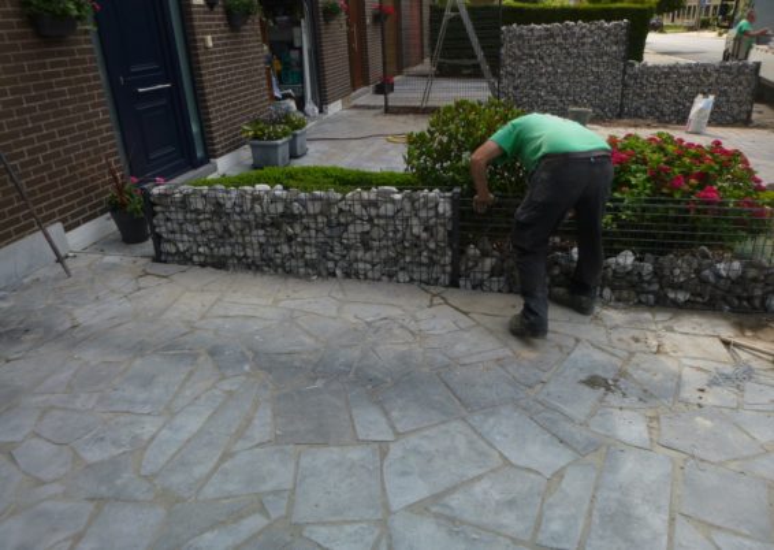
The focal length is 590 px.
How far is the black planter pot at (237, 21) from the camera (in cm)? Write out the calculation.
Endpoints: (226, 18), (249, 18)
True size ≈ 31.7 cm
Size in pixels = 249 - 226 = 23 px
Depth = focal length · true size / size in pixels = 590 · 31.7 / 23 = 813.2 cm
